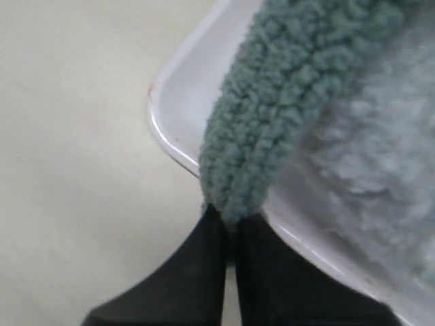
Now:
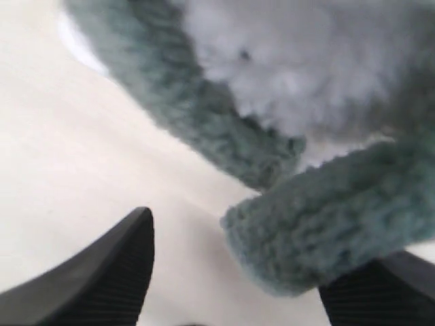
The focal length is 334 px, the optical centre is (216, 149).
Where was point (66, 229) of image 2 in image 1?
out of view
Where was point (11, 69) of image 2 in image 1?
[52, 163]
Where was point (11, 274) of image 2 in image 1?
out of view
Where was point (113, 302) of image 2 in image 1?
on the gripper
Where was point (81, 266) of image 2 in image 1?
on the gripper
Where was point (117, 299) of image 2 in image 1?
on the gripper
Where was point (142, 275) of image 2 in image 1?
on the gripper
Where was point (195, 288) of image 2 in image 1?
out of view
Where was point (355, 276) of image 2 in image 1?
on the gripper
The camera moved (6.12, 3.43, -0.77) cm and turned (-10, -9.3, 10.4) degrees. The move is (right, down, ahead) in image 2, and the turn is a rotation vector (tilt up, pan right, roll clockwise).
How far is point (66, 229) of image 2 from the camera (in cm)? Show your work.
In image 1: out of view, so can't triangulate
Estimated depth: about 18.4 cm
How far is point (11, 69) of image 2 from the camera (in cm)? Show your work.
In image 1: (52, 163)
Lens distortion: small
Without the rotation = (52, 163) rotated by (10, 9.3, -10.4) degrees = (114, 129)
Disparity in x = 114 - 11 = 103 px
Pixels from centre = 114 - 216 = -102 px
Depth = (focal length * move right - pixels from centre * move ahead) / disparity = (334 * 6.12 - (-102) * (-0.77)) / 103 = (2044.08 - 78.54) / 103 = 1965.54 / 103 = 19.1 cm
